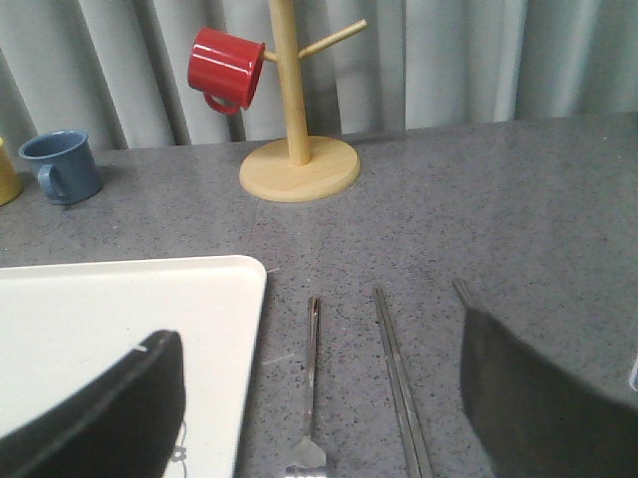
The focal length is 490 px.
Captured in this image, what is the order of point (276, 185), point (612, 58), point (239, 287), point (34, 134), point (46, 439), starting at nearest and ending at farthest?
point (46, 439), point (239, 287), point (276, 185), point (612, 58), point (34, 134)

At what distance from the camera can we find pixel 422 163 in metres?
0.593

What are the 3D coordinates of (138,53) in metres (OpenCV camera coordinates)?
(-0.230, -0.226, 0.641)

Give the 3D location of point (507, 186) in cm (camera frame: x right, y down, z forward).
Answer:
(20.8, -4.4, 53.5)

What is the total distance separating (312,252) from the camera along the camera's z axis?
47.3 cm

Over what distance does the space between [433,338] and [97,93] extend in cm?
56.8

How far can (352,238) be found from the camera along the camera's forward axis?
0.485 metres

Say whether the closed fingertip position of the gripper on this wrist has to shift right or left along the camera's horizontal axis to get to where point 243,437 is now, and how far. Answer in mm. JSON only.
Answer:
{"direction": "left", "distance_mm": 50}

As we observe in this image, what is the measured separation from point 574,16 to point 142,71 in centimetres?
55.0

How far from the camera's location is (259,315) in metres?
0.393

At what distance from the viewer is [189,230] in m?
0.522

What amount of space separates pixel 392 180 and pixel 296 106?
139 mm

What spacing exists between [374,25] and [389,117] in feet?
0.405

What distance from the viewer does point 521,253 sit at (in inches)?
17.47

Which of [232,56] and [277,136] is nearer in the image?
[232,56]

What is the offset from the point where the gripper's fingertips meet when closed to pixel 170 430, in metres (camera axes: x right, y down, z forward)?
(-0.034, 0.012, -0.011)

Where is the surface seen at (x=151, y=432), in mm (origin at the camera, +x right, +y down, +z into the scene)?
(-32, 40, 96)

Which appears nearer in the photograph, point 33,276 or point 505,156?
point 33,276

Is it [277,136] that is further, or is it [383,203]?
[277,136]

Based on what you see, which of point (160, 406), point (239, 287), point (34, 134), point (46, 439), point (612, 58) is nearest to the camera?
point (46, 439)

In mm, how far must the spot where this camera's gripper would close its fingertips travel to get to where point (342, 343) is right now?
268

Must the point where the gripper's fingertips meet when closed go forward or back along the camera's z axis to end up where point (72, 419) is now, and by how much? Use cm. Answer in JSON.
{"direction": "back", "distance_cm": 4.0}

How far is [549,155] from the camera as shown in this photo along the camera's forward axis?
0.581 metres

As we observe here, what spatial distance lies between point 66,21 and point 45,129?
155 mm

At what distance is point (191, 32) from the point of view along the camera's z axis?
0.618m

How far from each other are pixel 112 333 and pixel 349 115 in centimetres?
42.2

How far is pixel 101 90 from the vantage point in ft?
2.239
